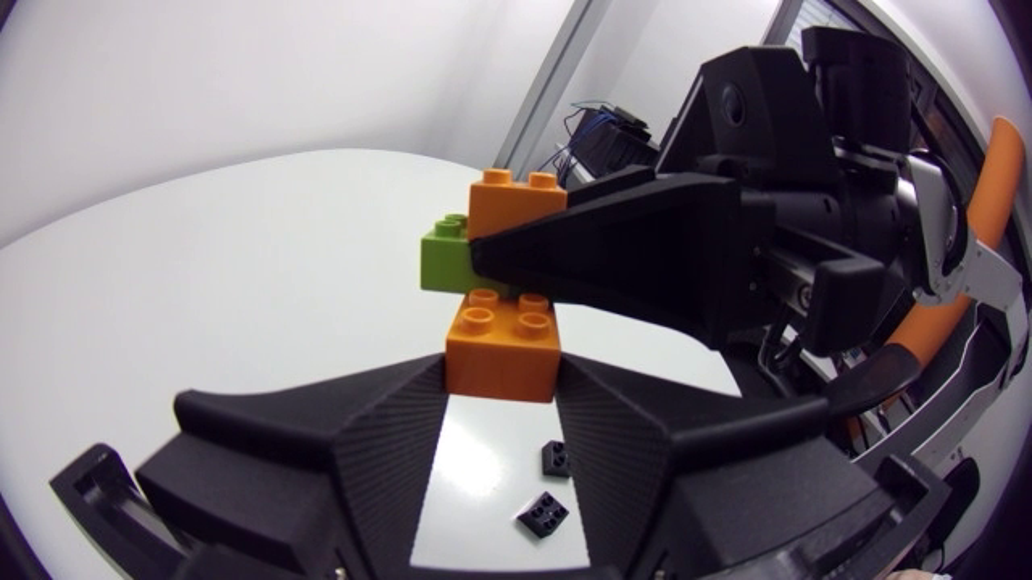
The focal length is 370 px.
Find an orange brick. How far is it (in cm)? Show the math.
Position in the image: (503, 332)
Endpoints: (446, 338), (559, 351)
Size in pixels = √((559 − 446)² + (351 − 338)²) = 114 px
True size ≈ 2.9 cm
Depth = focal length × true size ÷ size in pixels = 370 × 2.9 ÷ 114 = 9.4 cm
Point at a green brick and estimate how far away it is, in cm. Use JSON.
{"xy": [445, 265], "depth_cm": 12.0}
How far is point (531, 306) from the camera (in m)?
0.108
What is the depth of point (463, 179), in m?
0.767
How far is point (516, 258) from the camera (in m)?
0.109
